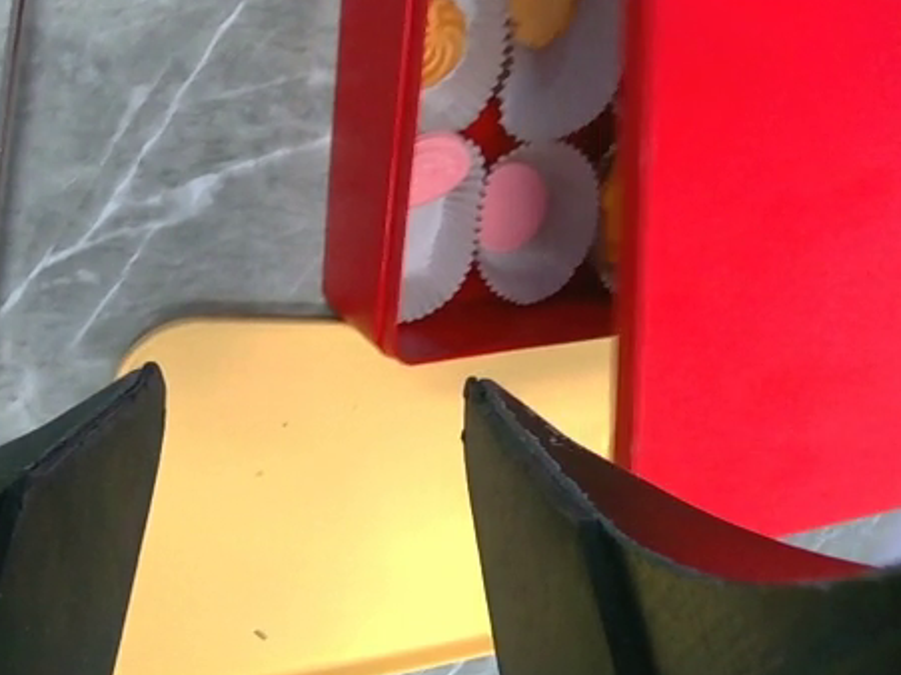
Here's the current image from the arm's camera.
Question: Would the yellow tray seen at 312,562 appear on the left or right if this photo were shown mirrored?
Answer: right

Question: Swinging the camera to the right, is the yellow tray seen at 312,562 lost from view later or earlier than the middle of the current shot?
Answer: earlier

